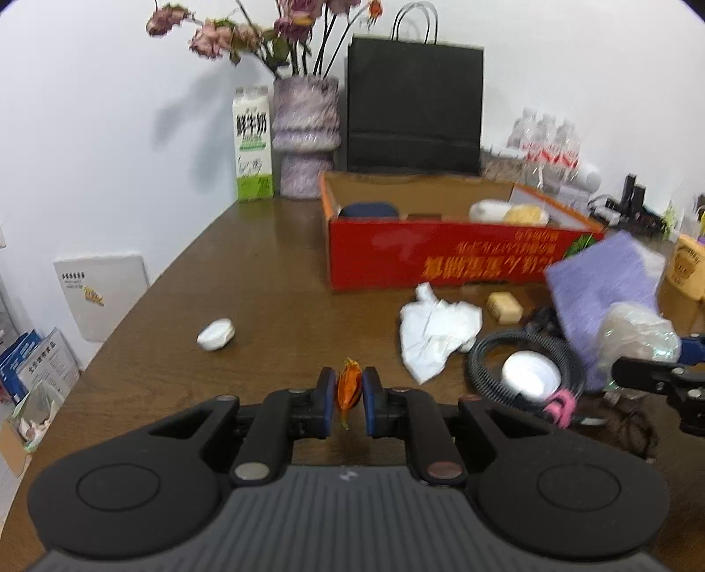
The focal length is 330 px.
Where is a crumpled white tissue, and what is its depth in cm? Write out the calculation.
Position in the image: (435, 334)
Opposite edges: (399, 321), (458, 350)
Size in pixels = √((458 - 399)² + (350 - 321)²) = 66 px
Actual size ≈ 4.8 cm
Distance = focal length · actual size / size in pixels = 330 · 4.8 / 66 = 24.0 cm
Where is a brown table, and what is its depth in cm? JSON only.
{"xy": [264, 281], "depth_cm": 32.8}
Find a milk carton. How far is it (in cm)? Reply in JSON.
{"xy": [252, 145], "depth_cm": 57.3}
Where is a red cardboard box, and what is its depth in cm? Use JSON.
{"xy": [440, 260], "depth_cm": 29.8}
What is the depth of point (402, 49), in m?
0.476
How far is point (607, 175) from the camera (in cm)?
66.5
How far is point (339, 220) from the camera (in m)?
0.269
